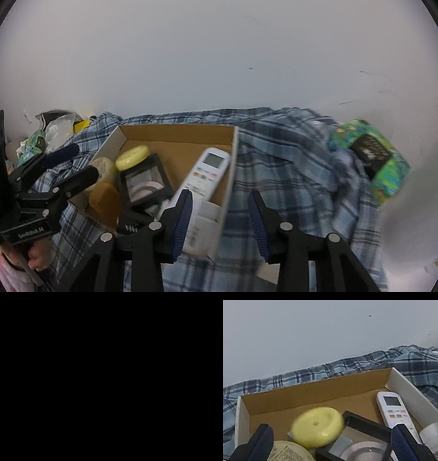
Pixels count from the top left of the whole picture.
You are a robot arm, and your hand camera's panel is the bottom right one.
1. depth from camera for the cardboard box at column 412, row 390
Round it.
26cm from the camera.
2. How do the black frame case at column 357, row 444 and the white remote at column 393, row 414 compare, which is closer to the camera?
That's the black frame case.
3. Not the pixel distance, the real one: how far is the black frame case at column 357, row 444 from the white remote at column 393, row 414? Round it.
I get 7cm.
4. the yellow disc at column 317, row 426 broader than 4cm
Return a boolean.
True
